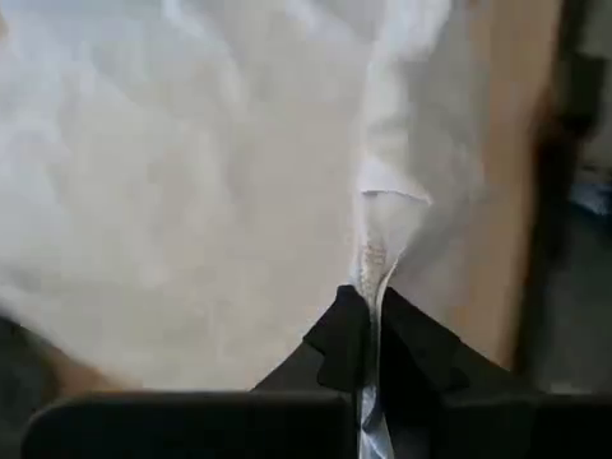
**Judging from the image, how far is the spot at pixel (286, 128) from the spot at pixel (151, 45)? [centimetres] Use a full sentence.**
Measured point to point, the spot at pixel (286, 128) and the spot at pixel (151, 45) are 20.4 cm apart.

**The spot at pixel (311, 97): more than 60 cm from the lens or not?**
no

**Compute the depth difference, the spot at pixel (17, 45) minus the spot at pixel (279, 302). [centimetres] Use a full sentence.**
The depth of the spot at pixel (17, 45) exceeds that of the spot at pixel (279, 302) by 20.5 cm.

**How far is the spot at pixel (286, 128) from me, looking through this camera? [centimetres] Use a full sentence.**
The z-distance from the camera to the spot at pixel (286, 128) is 36.7 cm.

